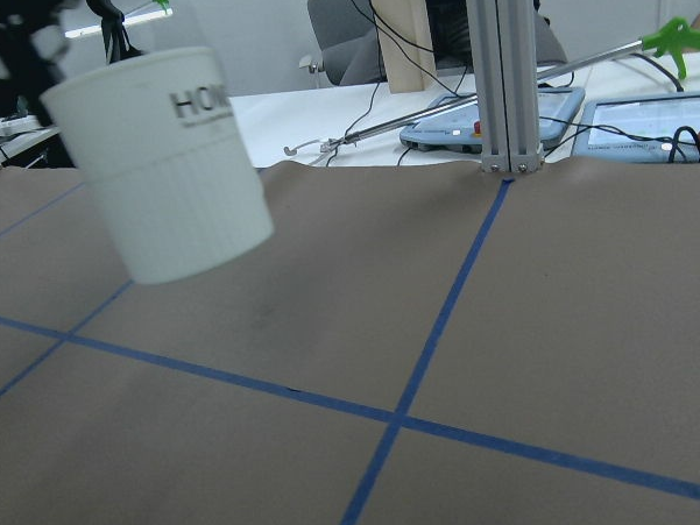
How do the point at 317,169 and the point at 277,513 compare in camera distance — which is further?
the point at 317,169

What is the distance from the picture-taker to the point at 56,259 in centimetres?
76.2

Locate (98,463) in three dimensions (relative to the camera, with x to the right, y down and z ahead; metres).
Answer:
(-0.198, 0.158, 0.424)

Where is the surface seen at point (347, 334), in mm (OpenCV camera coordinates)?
(-2, 64, 481)

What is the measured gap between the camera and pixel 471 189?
64.3 cm

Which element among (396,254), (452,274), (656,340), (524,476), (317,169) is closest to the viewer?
(524,476)

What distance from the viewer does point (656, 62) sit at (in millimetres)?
1052

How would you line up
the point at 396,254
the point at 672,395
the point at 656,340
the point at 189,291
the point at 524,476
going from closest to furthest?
the point at 524,476 → the point at 672,395 → the point at 656,340 → the point at 396,254 → the point at 189,291

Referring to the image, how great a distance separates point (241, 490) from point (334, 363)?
0.126m

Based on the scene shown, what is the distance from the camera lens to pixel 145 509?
1.242ft

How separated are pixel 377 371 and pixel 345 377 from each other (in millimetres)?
27

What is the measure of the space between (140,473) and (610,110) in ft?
2.897

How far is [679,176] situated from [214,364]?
50.9cm

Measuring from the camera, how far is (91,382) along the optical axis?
0.511m

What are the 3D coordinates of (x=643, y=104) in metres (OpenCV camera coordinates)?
(0.489, -0.264, 0.894)

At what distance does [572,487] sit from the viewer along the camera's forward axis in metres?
0.322

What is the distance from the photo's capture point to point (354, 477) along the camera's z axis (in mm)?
361

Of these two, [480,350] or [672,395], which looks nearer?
[672,395]

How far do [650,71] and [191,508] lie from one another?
110.9 centimetres

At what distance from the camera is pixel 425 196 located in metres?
0.656

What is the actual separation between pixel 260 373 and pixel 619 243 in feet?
1.135

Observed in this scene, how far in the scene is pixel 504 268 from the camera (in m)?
0.507
